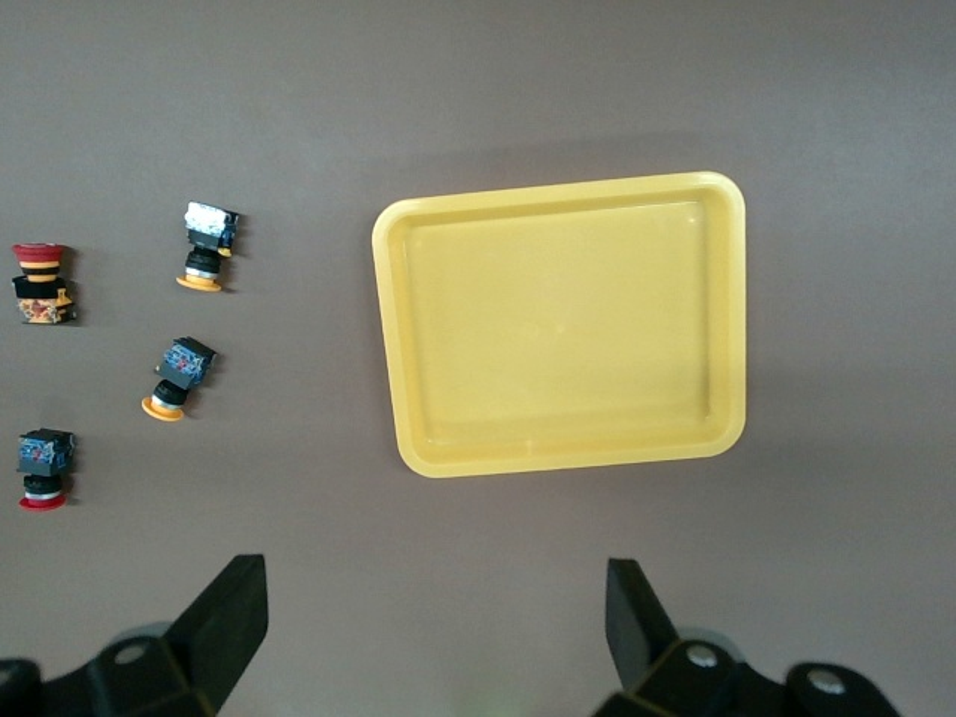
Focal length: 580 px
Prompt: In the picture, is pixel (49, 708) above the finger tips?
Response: no

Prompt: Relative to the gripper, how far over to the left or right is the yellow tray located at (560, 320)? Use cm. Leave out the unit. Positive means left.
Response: -9.1

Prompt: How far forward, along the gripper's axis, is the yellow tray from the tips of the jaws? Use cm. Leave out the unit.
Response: 40.4

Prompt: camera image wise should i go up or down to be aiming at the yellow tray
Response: up

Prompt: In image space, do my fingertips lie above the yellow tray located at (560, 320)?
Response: no

